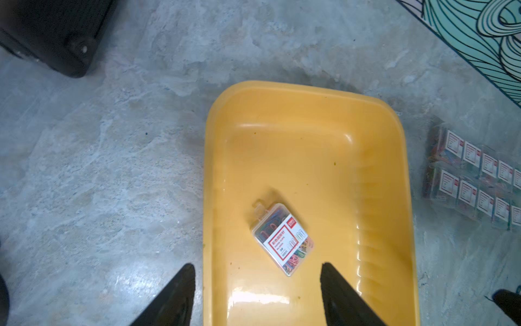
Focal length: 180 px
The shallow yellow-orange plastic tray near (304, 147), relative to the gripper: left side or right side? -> right
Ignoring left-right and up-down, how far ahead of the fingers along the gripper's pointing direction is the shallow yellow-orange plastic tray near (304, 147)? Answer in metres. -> 0.189
